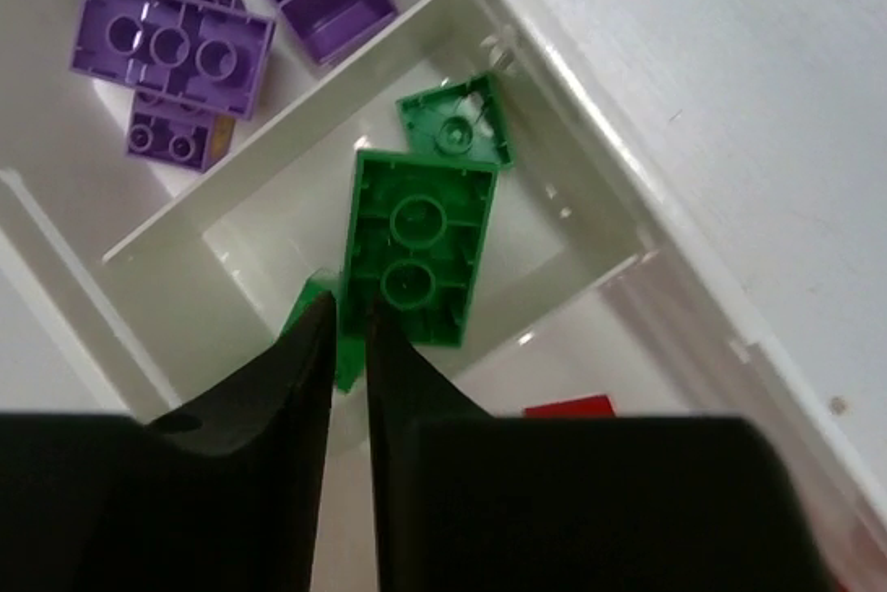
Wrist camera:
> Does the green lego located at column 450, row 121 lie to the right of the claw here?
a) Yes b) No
a) Yes
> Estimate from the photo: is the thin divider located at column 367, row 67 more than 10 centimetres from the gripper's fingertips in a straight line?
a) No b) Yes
a) No
